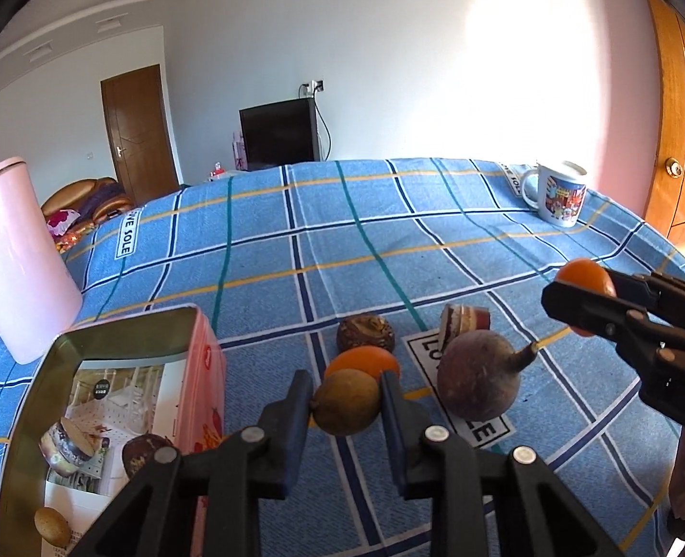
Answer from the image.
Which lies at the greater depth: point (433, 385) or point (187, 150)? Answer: Point (187, 150).
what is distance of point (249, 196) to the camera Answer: About 0.364 m.
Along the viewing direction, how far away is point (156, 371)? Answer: About 0.177 m.
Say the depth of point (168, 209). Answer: About 0.346 m.
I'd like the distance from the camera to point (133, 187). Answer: About 3.190 m.
